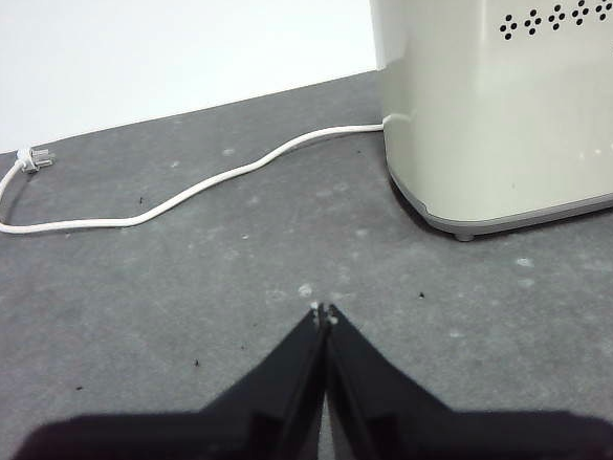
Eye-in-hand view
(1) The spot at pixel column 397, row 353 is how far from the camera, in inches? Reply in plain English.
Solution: Relative to the camera, the spot at pixel column 397, row 353 sits at a depth of 10.3 in.
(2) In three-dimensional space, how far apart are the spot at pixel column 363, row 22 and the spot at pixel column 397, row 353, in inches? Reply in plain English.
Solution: The distance of the spot at pixel column 363, row 22 from the spot at pixel column 397, row 353 is about 21.1 in.
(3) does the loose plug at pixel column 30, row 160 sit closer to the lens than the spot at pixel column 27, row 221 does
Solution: no
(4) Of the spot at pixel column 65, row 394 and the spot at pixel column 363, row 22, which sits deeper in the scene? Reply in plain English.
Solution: Between the spot at pixel column 363, row 22 and the spot at pixel column 65, row 394, the one that lies farther from the camera is the spot at pixel column 363, row 22.
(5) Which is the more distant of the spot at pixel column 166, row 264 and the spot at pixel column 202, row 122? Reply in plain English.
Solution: Of the spot at pixel column 166, row 264 and the spot at pixel column 202, row 122, the one with the larger depth is the spot at pixel column 202, row 122.
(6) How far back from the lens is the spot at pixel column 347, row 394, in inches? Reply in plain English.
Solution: The camera is separated from the spot at pixel column 347, row 394 by 3.5 in.
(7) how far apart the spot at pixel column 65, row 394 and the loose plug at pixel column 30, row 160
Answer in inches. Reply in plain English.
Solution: Straight-line distance, the spot at pixel column 65, row 394 to the loose plug at pixel column 30, row 160: 15.1 in.
